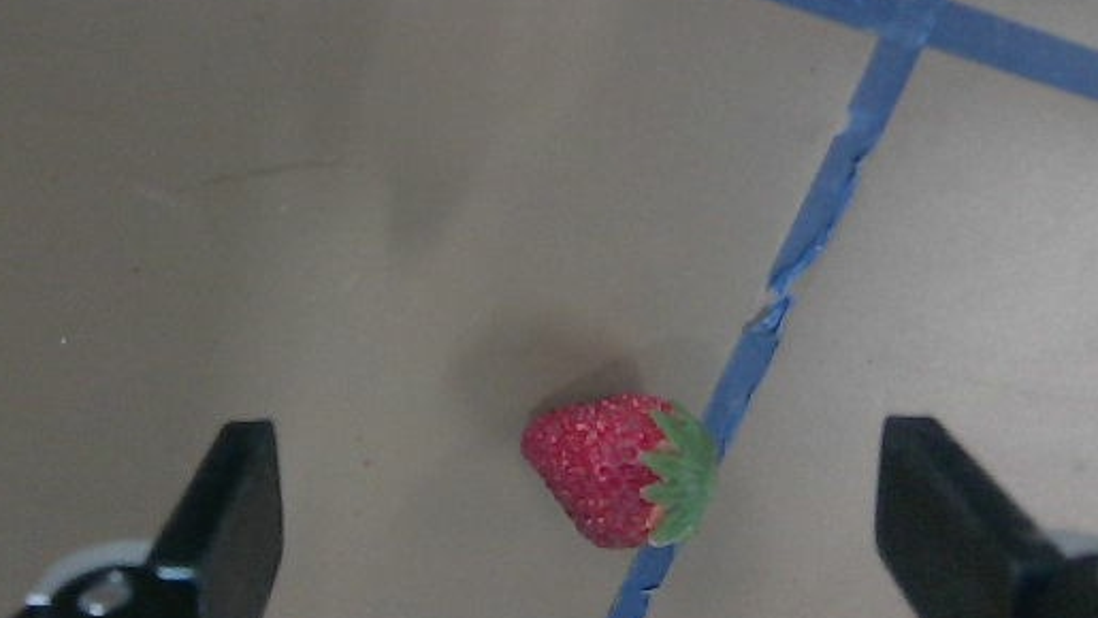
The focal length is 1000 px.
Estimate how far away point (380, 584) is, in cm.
22.8
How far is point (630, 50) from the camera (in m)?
0.19
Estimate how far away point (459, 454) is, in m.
0.22
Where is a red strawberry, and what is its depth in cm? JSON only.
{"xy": [625, 461], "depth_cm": 19.5}
